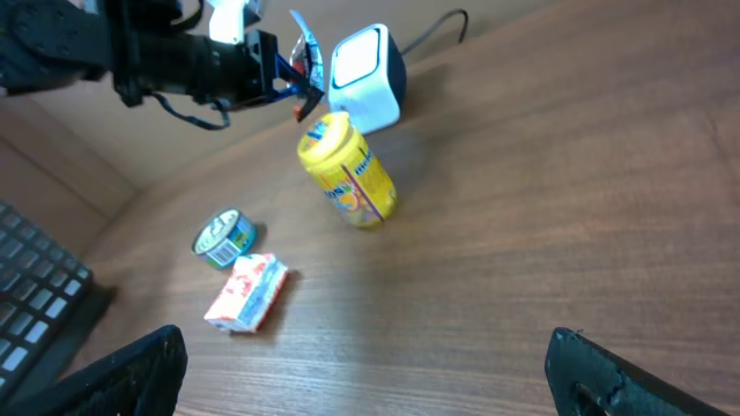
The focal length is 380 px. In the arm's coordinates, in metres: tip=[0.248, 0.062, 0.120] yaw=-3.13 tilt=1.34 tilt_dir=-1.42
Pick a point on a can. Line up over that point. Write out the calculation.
Can: pixel (338, 157)
Spot straight below the gripper: below the picture
Gap right in the picture: about -0.059 m
Gap up in the picture: about 0.205 m
Picture right, in the arm's axes = (cos(yaw), sin(yaw)) = (cos(-3.13), sin(-3.13)) = (-1.000, -0.012)
Picture up, in the arm's axes = (-sin(yaw), cos(yaw)) = (0.012, -1.000)
Move = gap right * picture right + gap up * picture up = -0.059 * (-1.000, -0.012) + 0.205 * (0.012, -1.000) = (0.061, -0.204) m
Goal = tip + move = (0.248, 0.062) + (0.061, -0.204) = (0.309, -0.142) m
Distance to move = sqrt(0.061^2 + (-0.204)^2) = 0.213 m
Lined up to begin with (within 0.02 m)? 0.213 >= 0.02, so no
